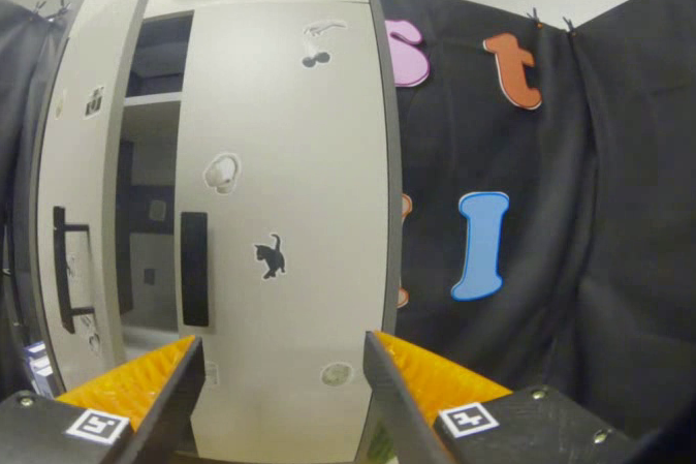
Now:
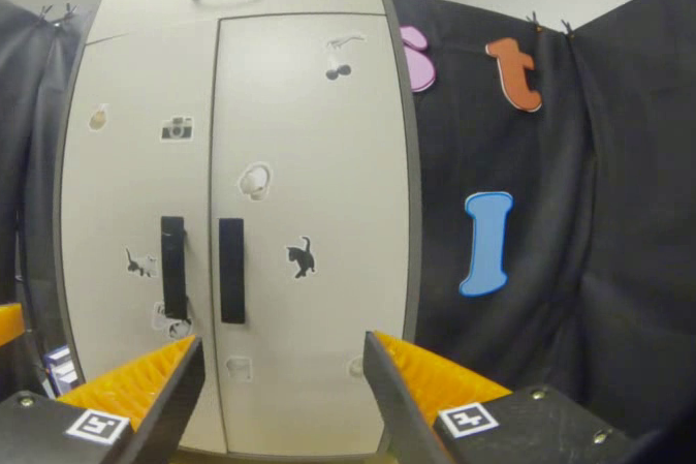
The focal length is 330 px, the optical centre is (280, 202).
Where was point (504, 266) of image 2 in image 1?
[499, 269]
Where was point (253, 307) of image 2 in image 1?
[218, 307]
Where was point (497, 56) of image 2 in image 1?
[495, 52]
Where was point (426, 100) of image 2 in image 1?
[419, 96]
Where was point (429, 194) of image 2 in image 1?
[418, 192]
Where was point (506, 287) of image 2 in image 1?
[501, 291]
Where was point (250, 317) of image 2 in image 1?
[215, 318]
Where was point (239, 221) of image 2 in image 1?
[202, 215]
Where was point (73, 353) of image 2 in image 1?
[49, 348]
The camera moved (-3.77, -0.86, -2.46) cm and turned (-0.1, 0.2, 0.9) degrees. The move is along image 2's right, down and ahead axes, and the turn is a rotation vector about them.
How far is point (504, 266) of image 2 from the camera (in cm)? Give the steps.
Same point in image 1: (499, 269)
Lens distortion: too large to triangulate
Estimated depth ≈ 74.3 cm
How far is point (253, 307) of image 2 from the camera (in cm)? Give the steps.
Same point in image 1: (218, 307)
Lens distortion: too large to triangulate
Estimated depth ≈ 40.9 cm
